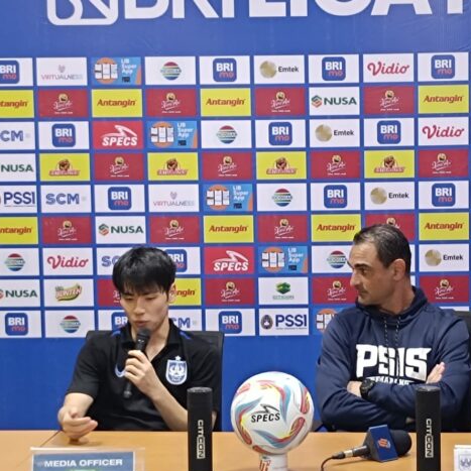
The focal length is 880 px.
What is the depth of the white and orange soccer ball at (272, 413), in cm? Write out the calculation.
Edge pixels: (230, 413), (314, 413)
Real size parallel to the image plane ≈ 22.3 cm
Apparent size = 314 − 230 = 84 px
Depth = focal length × real size ÷ apparent size = 880 × 22.3 ÷ 84 = 233.6 cm
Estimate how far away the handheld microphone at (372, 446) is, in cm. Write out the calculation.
Edge pixels: (334, 454), (406, 454)
Real size parallel to the image plane ≈ 21.0 cm
Apparent size = 406 − 334 = 72 px
Depth = focal length × real size ÷ apparent size = 880 × 21.0 ÷ 72 = 256.7 cm
